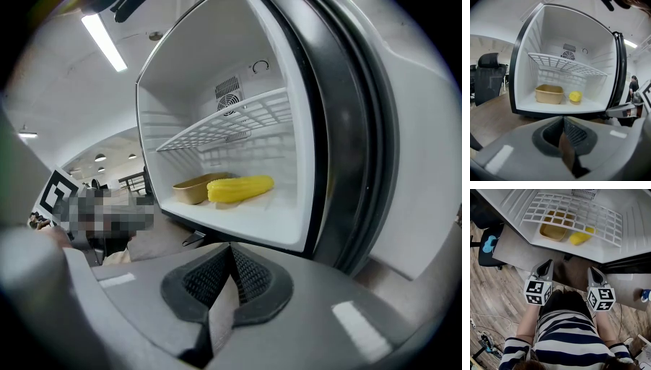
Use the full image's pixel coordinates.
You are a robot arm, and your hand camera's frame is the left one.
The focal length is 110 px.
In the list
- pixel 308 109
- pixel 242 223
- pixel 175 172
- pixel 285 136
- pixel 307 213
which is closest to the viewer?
pixel 308 109

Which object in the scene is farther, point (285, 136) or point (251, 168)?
point (251, 168)

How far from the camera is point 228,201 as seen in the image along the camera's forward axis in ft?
0.742

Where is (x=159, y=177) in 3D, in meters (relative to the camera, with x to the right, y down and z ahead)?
(-0.224, -0.027, 0.309)

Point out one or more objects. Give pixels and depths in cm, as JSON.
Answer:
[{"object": "tan tub", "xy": [192, 188], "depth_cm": 25.3}, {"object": "yellow corn cob", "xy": [240, 187], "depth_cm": 22.4}]

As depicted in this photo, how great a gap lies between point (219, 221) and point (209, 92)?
42.8cm

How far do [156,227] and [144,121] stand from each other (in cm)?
33.8

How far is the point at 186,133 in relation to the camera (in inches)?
8.07

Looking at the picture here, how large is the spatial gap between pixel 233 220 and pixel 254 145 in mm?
228

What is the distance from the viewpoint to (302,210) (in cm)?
9.6

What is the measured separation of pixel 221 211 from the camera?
0.718 feet

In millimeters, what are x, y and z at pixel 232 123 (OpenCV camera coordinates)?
(2, -125, 201)

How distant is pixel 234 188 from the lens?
0.220m

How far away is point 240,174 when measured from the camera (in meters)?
0.359

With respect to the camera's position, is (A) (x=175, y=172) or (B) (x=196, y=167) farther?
(B) (x=196, y=167)

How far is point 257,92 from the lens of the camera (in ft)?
0.804

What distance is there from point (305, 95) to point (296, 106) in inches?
0.47

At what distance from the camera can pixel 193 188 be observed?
0.254 meters
